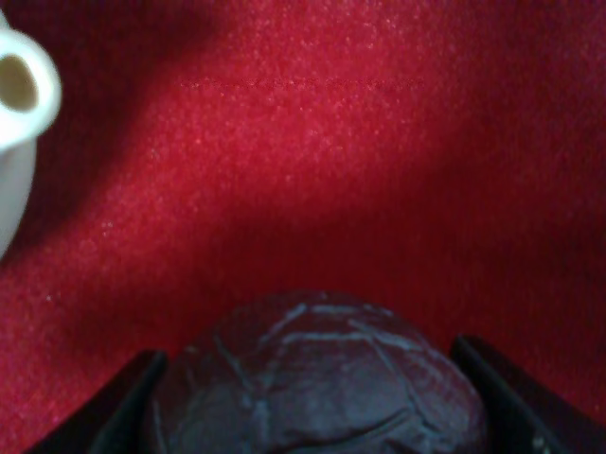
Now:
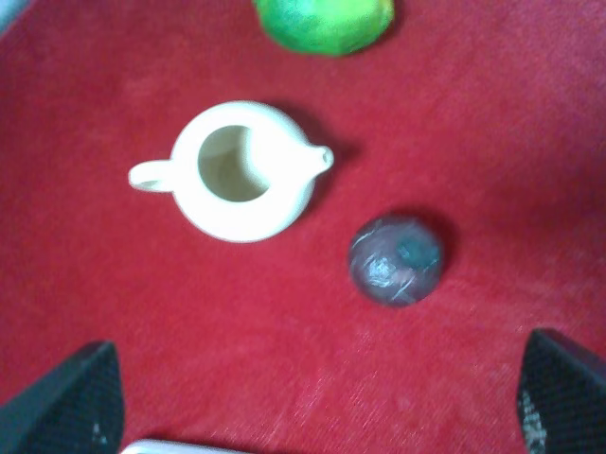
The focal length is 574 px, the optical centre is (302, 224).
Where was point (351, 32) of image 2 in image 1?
out of view
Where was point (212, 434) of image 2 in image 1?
out of view
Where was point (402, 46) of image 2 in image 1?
out of view
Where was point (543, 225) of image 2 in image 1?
out of view
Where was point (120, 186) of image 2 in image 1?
out of view
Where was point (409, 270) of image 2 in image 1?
out of view
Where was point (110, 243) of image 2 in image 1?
out of view
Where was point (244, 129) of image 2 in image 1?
out of view
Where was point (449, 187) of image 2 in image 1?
[470, 163]
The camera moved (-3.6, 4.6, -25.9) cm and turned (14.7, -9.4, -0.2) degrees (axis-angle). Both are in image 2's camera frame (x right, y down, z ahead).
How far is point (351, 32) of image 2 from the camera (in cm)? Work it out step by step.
Same point in image 1: out of view, so can't triangulate
Depth by eye: about 37.5 cm
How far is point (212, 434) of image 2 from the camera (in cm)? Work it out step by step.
Same point in image 1: out of view, so can't triangulate
Depth by eye: about 38.4 cm
